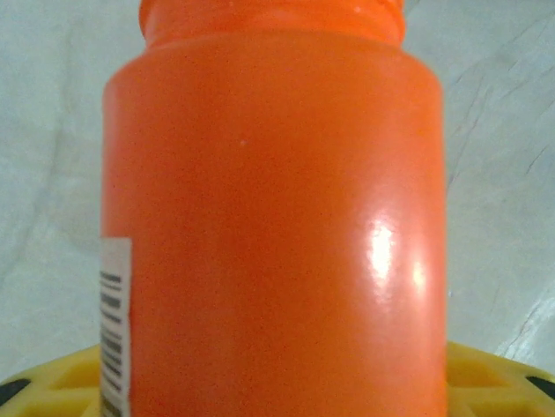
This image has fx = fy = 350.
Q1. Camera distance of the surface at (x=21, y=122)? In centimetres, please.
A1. That's 24.5 centimetres.

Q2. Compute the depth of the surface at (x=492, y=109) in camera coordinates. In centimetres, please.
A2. That's 18.8 centimetres.

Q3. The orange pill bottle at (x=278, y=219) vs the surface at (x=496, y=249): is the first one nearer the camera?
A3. yes

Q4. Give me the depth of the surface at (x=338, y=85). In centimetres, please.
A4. Approximately 4.8 centimetres.

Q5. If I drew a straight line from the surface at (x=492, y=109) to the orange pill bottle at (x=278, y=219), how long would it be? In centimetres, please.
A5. That's roughly 19.2 centimetres.

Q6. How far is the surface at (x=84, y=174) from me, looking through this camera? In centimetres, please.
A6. I'd estimate 22.7 centimetres.

